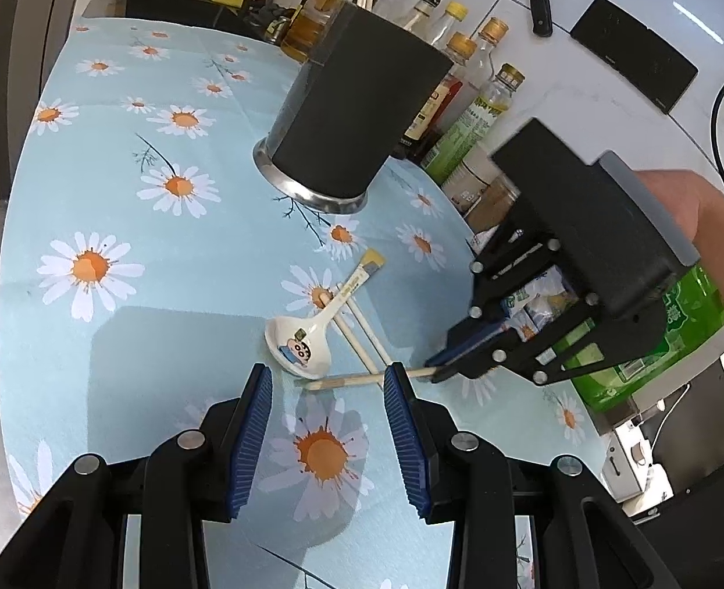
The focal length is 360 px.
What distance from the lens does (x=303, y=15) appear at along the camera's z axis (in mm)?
538

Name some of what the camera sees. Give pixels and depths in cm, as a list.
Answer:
- dark utensil holder (358, 105): 24.1 cm

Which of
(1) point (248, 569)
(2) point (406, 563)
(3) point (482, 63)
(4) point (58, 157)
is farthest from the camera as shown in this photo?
(3) point (482, 63)

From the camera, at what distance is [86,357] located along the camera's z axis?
130mm

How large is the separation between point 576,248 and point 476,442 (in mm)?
71

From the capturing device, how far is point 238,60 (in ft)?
1.475

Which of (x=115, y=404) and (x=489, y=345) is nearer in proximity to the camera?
(x=115, y=404)

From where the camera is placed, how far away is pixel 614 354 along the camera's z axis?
0.153 metres

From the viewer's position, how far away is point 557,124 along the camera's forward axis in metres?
0.393

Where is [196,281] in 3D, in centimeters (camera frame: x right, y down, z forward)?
(-9.6, -0.7, 19.2)

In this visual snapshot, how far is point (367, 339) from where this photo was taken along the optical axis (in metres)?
0.239

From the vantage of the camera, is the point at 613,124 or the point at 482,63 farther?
the point at 482,63

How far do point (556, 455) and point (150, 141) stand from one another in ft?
1.484

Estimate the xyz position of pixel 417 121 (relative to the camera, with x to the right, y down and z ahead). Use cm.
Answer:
(7.8, -23.0, 43.8)

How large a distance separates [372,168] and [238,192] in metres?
0.120

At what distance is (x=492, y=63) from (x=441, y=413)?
0.538 metres

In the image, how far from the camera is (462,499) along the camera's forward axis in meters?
0.067

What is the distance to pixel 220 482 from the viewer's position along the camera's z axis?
0.220 ft
